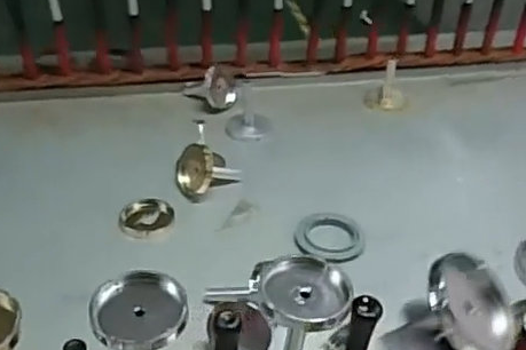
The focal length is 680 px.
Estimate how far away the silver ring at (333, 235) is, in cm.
81.3
